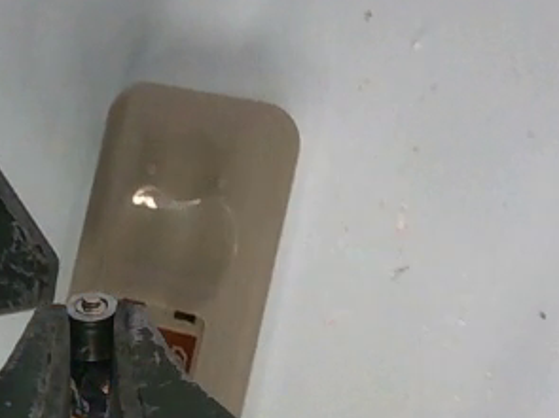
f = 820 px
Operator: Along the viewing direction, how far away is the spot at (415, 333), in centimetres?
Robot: Depth: 22 cm.
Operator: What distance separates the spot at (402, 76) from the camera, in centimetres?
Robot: I'd say 22 cm.
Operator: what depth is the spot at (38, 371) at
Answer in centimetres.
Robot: About 10 cm from the camera.
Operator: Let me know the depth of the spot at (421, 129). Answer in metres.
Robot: The depth is 0.22 m.
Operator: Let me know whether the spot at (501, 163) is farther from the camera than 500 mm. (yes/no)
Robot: no
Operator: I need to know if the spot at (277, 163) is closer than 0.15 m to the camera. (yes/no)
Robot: no
